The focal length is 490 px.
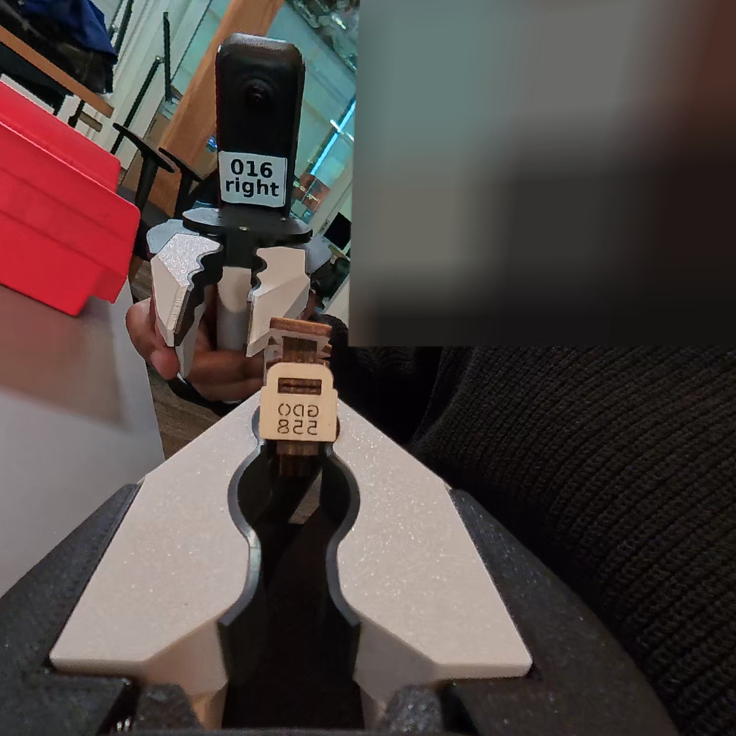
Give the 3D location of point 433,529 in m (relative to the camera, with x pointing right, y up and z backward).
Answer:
(0.011, -0.029, -0.084)

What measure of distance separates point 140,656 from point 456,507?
0.191ft

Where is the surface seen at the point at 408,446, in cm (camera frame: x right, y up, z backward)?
(2.8, -6.1, -36.0)

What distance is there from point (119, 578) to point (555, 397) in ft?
0.684

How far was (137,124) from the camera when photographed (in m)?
4.250

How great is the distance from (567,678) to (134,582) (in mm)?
62

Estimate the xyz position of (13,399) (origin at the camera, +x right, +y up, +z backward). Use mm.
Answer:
(-194, -18, -241)

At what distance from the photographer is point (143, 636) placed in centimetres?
5.8

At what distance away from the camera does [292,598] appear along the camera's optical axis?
0.256 meters

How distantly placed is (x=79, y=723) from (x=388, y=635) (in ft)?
0.132

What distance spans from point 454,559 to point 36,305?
1.269 feet

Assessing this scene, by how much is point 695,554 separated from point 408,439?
0.244 meters

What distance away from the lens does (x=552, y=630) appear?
6.8cm

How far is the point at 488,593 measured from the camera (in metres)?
0.073

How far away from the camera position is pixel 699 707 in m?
0.150

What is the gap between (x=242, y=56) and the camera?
25.8 centimetres

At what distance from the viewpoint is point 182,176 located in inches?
87.23

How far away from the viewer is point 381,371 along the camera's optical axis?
40.3 centimetres
